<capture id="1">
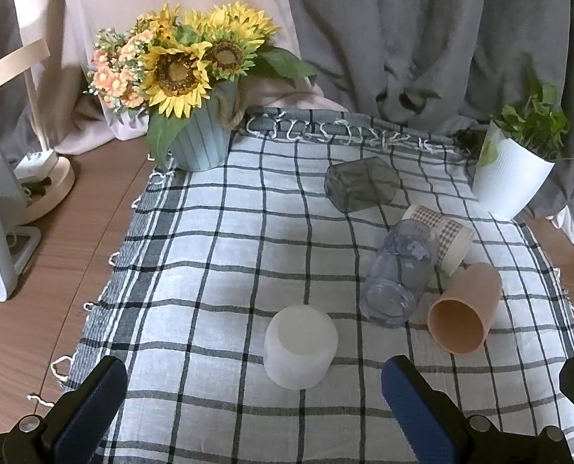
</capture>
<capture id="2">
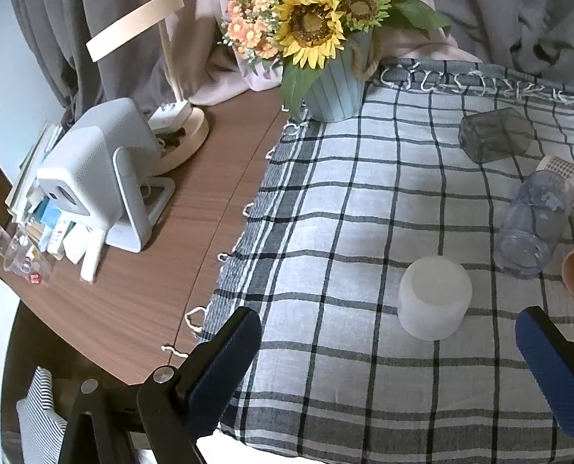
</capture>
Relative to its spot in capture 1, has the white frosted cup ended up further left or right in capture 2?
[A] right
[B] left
A
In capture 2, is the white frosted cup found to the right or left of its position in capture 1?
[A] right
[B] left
A
